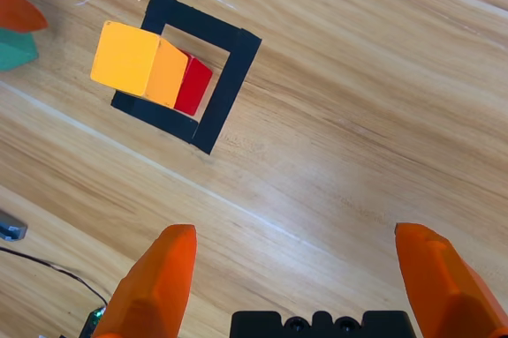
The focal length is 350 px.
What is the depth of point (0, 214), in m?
0.330
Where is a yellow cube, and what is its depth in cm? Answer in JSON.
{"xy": [133, 62], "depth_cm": 21.1}
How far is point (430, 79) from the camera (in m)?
0.259
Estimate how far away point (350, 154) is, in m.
0.275
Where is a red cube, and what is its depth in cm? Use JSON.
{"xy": [195, 84], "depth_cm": 26.9}
